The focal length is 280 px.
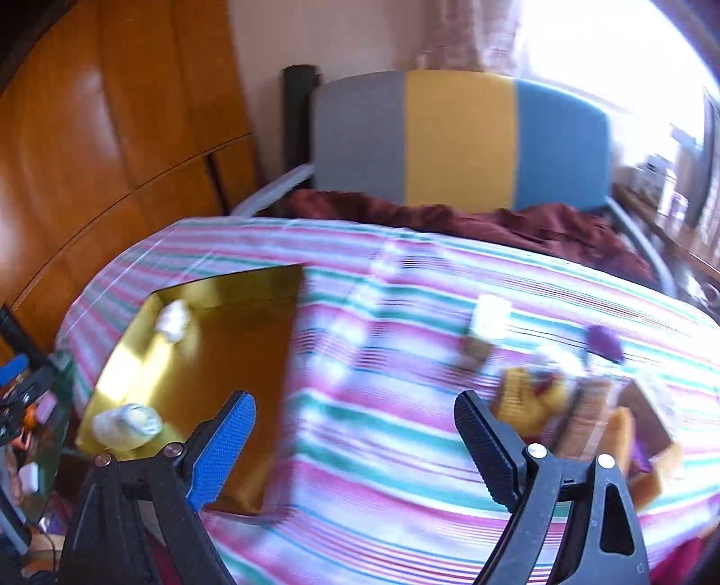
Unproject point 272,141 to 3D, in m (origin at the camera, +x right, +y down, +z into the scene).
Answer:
(-0.438, -0.930, 1.237)

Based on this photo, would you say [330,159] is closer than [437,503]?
No

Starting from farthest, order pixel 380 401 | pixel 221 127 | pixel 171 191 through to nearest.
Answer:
pixel 221 127 > pixel 171 191 > pixel 380 401

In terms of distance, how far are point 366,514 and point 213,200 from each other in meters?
1.352

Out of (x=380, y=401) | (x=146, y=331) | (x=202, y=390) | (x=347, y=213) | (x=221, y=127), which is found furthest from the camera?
(x=221, y=127)

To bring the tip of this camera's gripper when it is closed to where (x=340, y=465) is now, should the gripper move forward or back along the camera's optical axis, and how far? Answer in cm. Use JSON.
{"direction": "forward", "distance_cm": 7.8}

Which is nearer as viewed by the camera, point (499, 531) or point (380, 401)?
point (499, 531)

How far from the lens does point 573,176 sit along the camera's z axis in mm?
610

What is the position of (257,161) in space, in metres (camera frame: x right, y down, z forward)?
(-0.538, -0.852, 1.308)

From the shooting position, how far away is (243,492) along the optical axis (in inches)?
7.65

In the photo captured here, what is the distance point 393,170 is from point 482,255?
0.635m

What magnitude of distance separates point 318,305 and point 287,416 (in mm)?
151

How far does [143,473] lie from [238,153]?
149.8cm

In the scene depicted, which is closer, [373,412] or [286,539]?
[286,539]

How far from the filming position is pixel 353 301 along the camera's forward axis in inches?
13.74

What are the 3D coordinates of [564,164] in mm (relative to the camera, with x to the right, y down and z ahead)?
(690, -490, 605)

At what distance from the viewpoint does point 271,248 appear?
0.483 metres

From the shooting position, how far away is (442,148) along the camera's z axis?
765mm

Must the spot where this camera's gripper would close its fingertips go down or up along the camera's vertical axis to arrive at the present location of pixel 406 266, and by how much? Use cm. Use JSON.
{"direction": "up", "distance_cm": 10.7}

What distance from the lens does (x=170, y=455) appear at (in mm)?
64

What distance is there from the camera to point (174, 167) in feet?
2.801

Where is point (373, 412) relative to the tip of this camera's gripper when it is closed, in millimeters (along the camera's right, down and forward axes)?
(17, 53, 111)

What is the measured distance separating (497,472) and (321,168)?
43.92 inches

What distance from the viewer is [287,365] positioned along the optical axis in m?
0.292

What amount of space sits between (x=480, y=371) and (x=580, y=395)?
10.9 centimetres

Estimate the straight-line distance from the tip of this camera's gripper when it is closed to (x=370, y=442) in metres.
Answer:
0.117

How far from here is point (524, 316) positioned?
301mm
